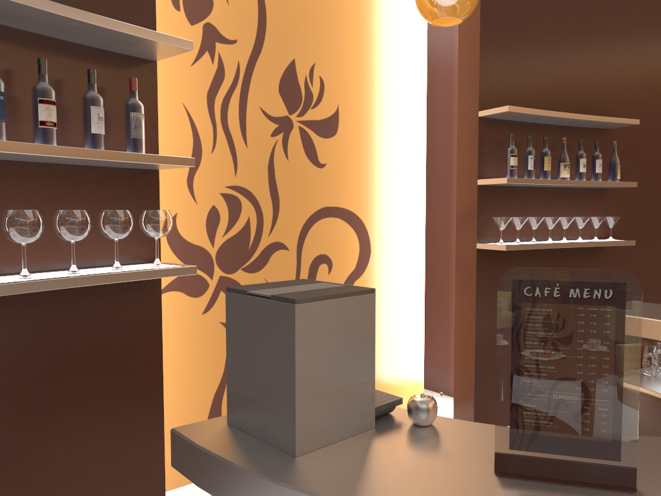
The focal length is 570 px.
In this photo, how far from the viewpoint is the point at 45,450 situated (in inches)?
81.6

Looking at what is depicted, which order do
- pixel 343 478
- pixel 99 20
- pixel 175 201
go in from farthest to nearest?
pixel 175 201
pixel 99 20
pixel 343 478

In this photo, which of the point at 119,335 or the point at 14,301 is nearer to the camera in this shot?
the point at 14,301

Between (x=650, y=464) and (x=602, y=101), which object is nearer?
(x=650, y=464)

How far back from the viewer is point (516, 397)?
1134 mm

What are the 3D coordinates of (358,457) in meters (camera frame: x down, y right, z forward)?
(0.45, 0.06, 1.22)

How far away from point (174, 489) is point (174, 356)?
788 mm

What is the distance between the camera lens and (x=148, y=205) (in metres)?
2.37

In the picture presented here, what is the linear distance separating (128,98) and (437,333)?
3.59m

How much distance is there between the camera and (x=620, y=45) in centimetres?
432

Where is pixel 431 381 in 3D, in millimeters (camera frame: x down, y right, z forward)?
(1206, 914, 5178)

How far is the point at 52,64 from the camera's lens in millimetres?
2041

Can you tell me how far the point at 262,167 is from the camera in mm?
3623

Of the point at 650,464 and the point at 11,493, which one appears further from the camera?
the point at 11,493

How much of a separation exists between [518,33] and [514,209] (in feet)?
3.93

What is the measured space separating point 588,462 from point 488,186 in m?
2.92

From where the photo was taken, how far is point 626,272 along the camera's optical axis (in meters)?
1.06

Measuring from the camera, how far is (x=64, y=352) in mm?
2116

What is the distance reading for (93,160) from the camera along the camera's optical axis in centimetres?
195

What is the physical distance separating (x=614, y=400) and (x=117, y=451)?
1.93m

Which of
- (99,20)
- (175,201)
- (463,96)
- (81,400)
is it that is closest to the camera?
(99,20)

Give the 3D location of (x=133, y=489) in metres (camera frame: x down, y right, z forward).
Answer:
(1.00, -0.81, 2.37)

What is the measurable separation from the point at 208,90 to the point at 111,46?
4.02ft
